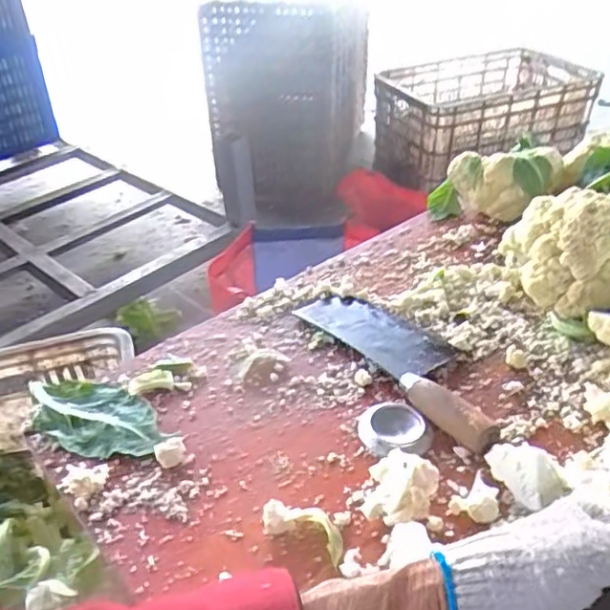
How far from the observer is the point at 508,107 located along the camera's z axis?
1410 millimetres

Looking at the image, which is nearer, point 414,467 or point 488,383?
point 414,467

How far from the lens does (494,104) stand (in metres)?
1.394

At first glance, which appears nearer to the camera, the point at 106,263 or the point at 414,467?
the point at 414,467

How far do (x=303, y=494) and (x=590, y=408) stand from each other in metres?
0.258

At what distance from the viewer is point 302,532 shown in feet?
1.450

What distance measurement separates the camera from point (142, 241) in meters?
1.518

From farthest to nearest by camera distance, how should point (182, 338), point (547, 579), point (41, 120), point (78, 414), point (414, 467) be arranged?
1. point (41, 120)
2. point (182, 338)
3. point (78, 414)
4. point (414, 467)
5. point (547, 579)

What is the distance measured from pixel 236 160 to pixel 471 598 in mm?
1069

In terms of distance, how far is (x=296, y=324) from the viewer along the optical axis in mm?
657

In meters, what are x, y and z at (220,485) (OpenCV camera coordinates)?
(-0.068, 0.144, 0.484)

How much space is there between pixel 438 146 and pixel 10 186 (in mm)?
1129

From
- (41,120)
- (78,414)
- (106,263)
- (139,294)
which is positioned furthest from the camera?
(41,120)

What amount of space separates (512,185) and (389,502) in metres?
0.475

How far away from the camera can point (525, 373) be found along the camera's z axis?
0.578 metres

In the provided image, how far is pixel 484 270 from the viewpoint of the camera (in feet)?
2.327

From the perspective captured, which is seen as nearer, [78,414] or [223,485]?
[223,485]

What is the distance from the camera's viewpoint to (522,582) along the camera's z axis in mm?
275

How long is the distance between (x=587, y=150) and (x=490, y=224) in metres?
0.143

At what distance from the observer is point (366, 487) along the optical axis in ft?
1.549

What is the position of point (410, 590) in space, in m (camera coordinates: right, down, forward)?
(0.051, 0.138, 0.292)

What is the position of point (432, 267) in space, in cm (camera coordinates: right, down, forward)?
(14.9, -4.4, 72.7)

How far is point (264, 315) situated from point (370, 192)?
2.194ft
